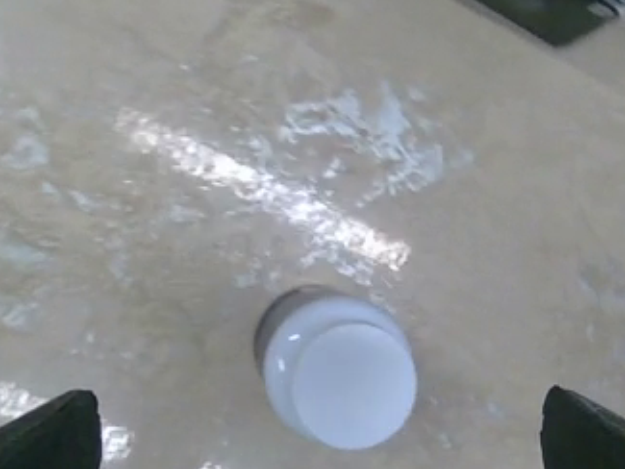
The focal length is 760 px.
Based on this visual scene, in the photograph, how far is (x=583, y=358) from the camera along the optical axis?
12.89 inches

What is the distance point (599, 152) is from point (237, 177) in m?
0.156

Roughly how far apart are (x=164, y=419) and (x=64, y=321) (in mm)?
55

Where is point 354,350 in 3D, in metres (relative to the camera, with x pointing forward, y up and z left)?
(0.224, -0.035, -0.013)

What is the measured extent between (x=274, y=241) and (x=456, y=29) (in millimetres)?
115

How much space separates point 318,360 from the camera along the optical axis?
22.3cm

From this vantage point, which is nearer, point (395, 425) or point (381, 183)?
point (395, 425)

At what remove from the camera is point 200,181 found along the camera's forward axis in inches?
11.96

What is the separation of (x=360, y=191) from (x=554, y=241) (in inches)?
3.47

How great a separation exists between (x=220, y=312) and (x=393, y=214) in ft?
0.267

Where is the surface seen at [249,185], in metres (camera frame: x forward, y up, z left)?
(0.306, 0.019, 0.025)

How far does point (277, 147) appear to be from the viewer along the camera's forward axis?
1.012 ft

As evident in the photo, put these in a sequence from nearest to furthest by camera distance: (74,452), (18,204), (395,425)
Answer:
(74,452)
(395,425)
(18,204)

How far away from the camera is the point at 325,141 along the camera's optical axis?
311 millimetres

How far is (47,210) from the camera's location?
29.5cm

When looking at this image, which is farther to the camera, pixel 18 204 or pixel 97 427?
pixel 18 204

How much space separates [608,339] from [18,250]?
9.85 inches

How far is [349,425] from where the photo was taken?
0.732 ft

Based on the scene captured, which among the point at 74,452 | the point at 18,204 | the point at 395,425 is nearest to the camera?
the point at 74,452

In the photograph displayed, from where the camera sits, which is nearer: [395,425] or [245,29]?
[395,425]

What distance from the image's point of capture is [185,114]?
303 millimetres

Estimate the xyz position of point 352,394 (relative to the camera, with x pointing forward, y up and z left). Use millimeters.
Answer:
(223, -48, -12)

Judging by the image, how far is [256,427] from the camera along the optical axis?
307 mm
